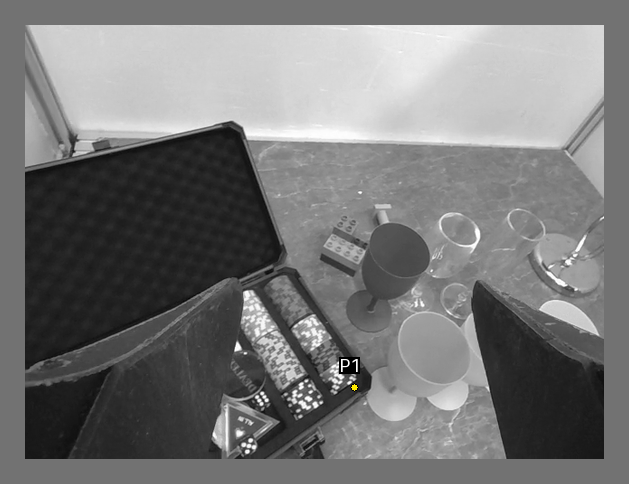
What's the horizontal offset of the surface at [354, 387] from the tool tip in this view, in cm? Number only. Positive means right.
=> -0.9
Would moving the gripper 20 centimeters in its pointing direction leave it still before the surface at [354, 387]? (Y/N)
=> N
